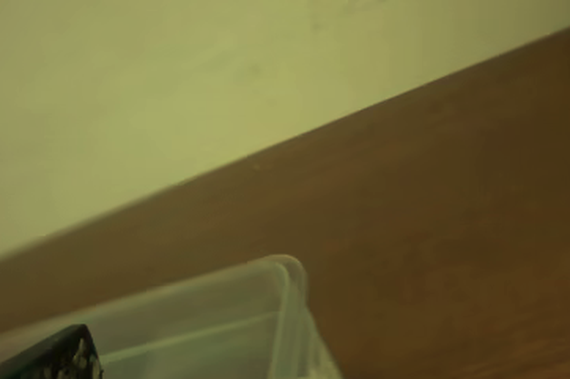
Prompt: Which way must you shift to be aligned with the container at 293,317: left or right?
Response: left

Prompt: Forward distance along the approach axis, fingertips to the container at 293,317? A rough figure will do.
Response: about 10 centimetres

